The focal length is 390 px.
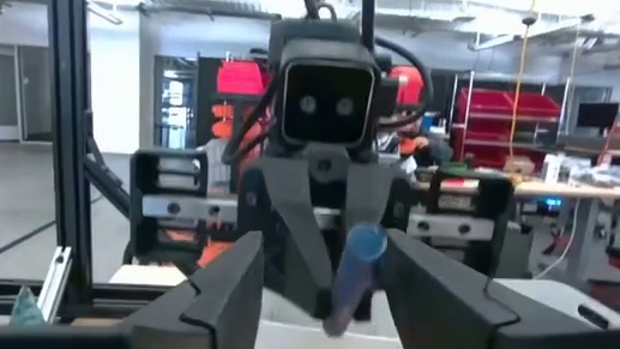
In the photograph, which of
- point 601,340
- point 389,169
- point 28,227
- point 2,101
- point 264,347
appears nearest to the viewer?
point 601,340

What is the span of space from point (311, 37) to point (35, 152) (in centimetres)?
615.2

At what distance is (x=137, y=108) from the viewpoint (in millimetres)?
4805

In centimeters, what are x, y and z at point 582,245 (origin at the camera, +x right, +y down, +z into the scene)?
(205.5, 53.7, 305.3)

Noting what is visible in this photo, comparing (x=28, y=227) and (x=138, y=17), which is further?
(x=138, y=17)

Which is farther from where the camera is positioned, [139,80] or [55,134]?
[139,80]

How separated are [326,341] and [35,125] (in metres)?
5.823

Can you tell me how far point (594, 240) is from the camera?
3259mm

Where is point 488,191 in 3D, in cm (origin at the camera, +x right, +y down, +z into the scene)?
(8.9, 0.9, 20.1)

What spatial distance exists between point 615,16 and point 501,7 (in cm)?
129.3

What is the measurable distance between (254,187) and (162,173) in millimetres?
53

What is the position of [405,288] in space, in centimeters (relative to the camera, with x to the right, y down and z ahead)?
(2.1, 2.6, 8.9)

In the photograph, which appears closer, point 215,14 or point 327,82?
point 327,82

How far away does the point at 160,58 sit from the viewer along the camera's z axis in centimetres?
482.7

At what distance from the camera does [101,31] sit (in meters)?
4.658

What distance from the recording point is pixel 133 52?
15.562 ft

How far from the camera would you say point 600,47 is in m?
4.981

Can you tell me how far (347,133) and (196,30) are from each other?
17.089 ft

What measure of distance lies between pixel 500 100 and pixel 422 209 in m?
4.597

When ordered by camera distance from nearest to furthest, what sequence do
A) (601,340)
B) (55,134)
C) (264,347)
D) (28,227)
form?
(601,340) < (264,347) < (55,134) < (28,227)

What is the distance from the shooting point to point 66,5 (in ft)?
1.512

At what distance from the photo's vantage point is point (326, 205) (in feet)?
0.621

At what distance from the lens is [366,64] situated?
0.190 metres
